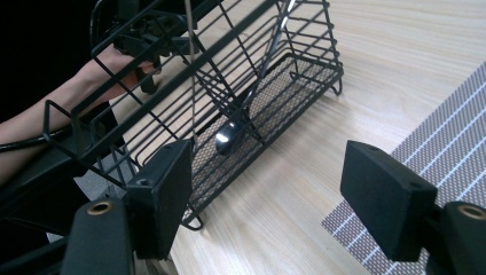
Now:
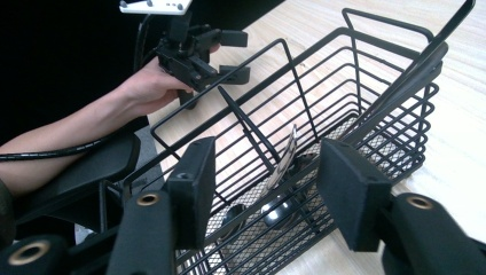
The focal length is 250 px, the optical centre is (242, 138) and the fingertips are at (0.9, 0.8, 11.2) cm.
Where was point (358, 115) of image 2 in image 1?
[292, 55]
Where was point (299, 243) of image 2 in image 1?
[248, 156]
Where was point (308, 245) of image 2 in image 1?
[256, 154]
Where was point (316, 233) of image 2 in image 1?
[263, 143]
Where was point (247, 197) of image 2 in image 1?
[201, 137]
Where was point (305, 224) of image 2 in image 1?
[252, 139]
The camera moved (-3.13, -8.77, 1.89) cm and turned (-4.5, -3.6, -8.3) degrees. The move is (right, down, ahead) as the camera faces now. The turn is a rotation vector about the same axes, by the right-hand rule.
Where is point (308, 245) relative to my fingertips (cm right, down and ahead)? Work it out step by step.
Same point in image 1: (256, 154)
Lens distortion: small
Without the rotation = (256, 154) rotated by (4.5, 3.6, 8.3) degrees = (271, 137)
Shift in y = 137 - 245 = -108 px
Pixels from centre = 137 - 138 = -1 px
Depth = (focal length * move down - pixels from centre * move ahead) / shift = (250 * (-8.77) - (-1) * 1.89) / (-108) = (-2192.5 - (-1.89)) / (-108) = -2190.61 / (-108) = 20.3 cm
Right of the camera ~ 5.5 cm
Down from the camera ~ 8.8 cm
From the fingertips = (right, down, depth) - fingertips = (5.5, 8.8, 20.3) - (0.9, 0.8, 11.2) = (4.6, 8.0, 9.1) cm
Between the fingers? no
